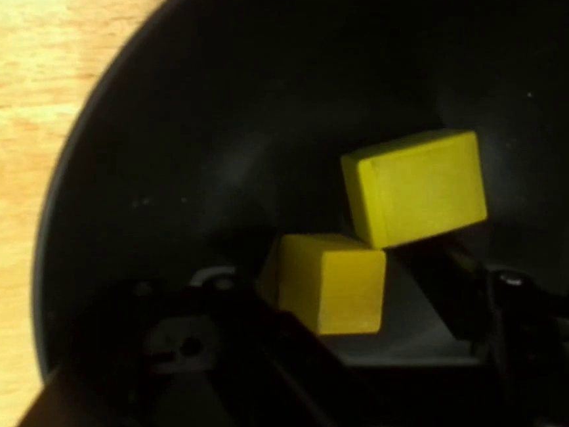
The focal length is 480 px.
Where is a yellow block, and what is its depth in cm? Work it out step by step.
Position in the image: (414, 182)
Edges: (349, 204), (479, 170)
Apparent span = √((479 - 349)² + (204 - 170)²) = 134 px
Actual span ≈ 4.0 cm
Distance from the camera = focal length × actual span / apparent span = 480 × 4.0 / 134 = 14.3 cm
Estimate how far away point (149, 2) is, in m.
0.142
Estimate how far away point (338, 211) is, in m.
0.159
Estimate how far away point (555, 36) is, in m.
0.133
